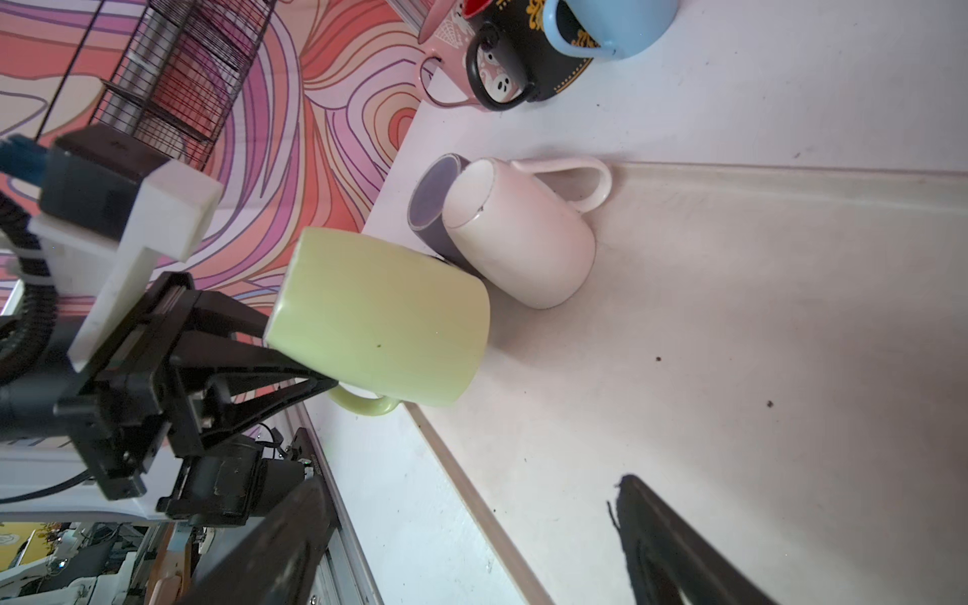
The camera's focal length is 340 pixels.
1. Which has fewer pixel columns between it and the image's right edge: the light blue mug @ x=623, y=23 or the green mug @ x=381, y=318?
The light blue mug
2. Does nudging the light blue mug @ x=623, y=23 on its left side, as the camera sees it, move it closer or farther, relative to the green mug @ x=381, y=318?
Farther
